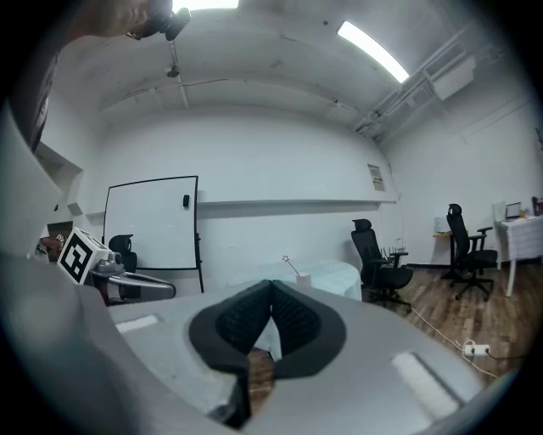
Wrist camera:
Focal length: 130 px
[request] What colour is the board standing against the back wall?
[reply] The board is white with a dark frame.
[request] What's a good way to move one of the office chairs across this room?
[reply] Hold it by the backrest and roll it slowly, steering clear of the cable on the floor.
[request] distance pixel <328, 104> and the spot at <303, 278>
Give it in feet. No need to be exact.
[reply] Approximately 9 feet.
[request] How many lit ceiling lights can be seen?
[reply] Two lit ceiling lights can be seen.
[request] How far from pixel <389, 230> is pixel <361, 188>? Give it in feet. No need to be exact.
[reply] Looks like 4 feet.
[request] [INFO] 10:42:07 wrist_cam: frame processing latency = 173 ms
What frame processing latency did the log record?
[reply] 173 ms
